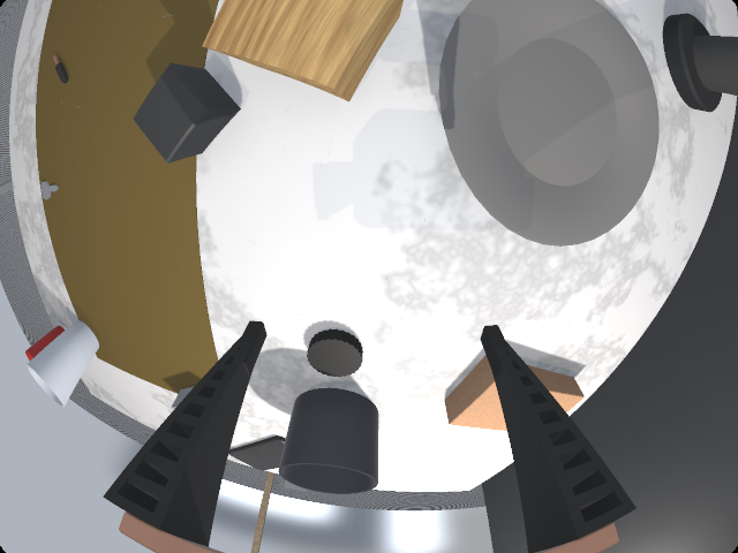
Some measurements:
How far does the hand need to go straight ahead to be even with the cup at (68, 358) in cm?
Answer: About 2.5 centimetres along the axis.
Gripper vs the block at (185, 112) in the camera picture: move up or move down to point straight at it?
Answer: Go up to aim at the block at (185, 112).
Which horizontal and vertical shift centers the end effector on the cup at (68, 358) in cm?
Answer: Slide 36.6 centimetres left and 11.3 centimetres down.
What's the depth of the phone in this frame in cm?
Answer: It's 33.8 centimetres away.
The plate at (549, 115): lateral and vertical shift needed to align the TCP in cm?
Answer: Just 10.5 centimetres right and 9.0 centimetres up.
How far should the hand move laterally to line up with the cap in cm?
Answer: Maybe 3.0 centimetres left.
Could you tell me how far to the left or right the box at (483, 399) is from the fingers in cm?
Answer: It's 9.5 centimetres right.
Is the separation between the mug at (332, 441) and the tool tip below 40 centimetres?
Answer: Yes
